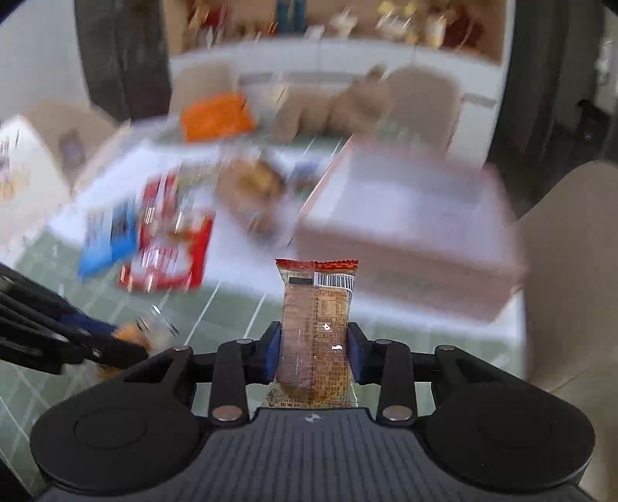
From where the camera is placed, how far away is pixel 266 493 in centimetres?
3.4

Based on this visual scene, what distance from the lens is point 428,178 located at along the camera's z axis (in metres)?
0.357

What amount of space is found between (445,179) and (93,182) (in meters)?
0.595

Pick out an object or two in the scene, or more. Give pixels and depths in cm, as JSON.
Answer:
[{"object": "red packet", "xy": [170, 247], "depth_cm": 29.1}, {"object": "pink box", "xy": [409, 231], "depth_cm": 31.8}, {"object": "biscuit pack", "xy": [317, 328], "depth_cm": 12.0}]

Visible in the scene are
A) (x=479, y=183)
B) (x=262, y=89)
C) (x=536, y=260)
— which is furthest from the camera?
(x=262, y=89)

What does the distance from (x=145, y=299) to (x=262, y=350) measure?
216 mm

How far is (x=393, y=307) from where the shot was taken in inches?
9.71

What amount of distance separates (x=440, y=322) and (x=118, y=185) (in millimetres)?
540

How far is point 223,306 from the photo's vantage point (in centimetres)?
24.9

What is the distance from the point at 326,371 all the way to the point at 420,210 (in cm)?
29.2

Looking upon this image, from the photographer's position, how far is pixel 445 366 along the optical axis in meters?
0.073

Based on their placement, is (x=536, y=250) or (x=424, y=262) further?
(x=536, y=250)

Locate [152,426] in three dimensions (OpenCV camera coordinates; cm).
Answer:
(-3.4, 3.5, 4.6)

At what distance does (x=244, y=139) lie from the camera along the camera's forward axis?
0.522 meters

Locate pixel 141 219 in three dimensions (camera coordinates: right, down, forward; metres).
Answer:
(-0.228, -0.055, 0.334)

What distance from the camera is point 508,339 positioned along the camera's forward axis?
8.45 inches

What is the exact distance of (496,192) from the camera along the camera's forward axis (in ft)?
0.925

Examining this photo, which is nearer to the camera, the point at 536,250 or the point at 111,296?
the point at 111,296
